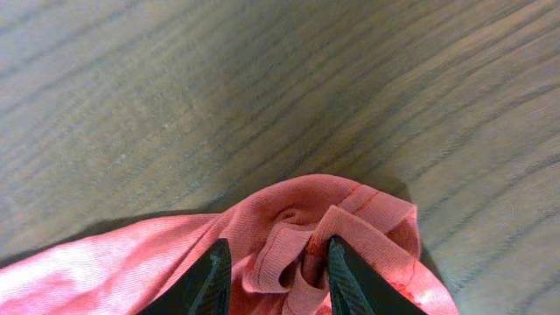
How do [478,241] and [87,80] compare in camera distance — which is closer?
[478,241]

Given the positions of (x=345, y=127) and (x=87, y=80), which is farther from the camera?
(x=87, y=80)

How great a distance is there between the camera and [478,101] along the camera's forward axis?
0.343 feet

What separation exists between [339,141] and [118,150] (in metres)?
0.102

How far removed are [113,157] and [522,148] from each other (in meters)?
0.170

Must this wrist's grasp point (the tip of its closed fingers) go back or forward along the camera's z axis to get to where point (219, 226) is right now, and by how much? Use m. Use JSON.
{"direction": "forward", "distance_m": 0.025}

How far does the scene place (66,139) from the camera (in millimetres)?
138

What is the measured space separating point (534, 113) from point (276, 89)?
0.095 metres

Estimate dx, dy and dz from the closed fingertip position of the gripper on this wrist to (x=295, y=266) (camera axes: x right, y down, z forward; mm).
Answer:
(7, 6, 11)

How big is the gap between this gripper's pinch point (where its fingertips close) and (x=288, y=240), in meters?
0.010

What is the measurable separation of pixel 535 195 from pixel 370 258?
0.065 m

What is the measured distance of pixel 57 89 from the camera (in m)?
0.138

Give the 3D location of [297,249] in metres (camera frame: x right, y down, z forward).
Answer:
(0.007, 0.034, 0.102)

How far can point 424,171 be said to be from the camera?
0.357 ft

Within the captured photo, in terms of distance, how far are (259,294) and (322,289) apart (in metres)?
0.027

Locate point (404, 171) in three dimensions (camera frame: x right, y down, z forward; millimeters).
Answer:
(50, 6, 110)

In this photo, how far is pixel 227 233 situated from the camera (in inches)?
4.45

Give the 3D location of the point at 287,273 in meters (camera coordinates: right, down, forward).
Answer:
(0.004, 0.044, 0.107)

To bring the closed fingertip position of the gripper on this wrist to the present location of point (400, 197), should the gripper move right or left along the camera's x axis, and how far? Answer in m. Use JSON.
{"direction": "right", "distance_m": 0.048}

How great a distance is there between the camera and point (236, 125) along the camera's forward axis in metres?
0.122

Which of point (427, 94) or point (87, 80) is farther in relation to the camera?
point (87, 80)

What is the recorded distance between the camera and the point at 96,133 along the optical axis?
5.31 inches

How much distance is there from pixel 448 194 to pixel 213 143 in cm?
9.7

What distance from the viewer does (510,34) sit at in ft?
0.333

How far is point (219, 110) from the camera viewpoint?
123 millimetres
